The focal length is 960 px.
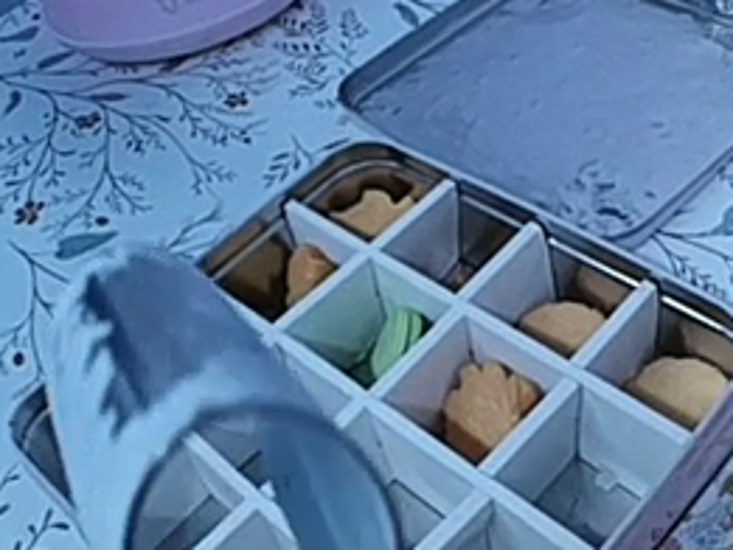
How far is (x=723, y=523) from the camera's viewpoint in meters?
0.284

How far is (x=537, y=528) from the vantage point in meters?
0.250

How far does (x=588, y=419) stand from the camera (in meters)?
0.287

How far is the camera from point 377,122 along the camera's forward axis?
18.32 inches

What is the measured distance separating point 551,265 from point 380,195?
80 mm

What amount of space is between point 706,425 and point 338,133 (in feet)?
0.872

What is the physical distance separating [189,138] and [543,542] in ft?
1.037

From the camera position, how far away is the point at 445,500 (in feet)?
0.921

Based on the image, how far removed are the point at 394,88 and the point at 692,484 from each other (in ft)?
0.893

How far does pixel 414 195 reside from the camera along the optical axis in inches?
14.93

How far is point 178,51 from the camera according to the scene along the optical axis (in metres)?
0.529

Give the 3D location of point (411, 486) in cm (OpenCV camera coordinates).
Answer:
(1.4, 6.6, 29.3)

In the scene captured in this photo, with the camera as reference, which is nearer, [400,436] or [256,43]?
[400,436]

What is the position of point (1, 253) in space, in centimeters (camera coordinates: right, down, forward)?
(-18.4, -1.0, 45.9)

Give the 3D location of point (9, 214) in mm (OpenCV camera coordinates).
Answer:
(-188, -31, 480)

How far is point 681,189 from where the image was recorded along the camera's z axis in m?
0.391

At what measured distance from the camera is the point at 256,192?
450mm

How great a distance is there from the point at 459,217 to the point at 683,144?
0.125 meters

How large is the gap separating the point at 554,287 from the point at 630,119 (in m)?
0.126
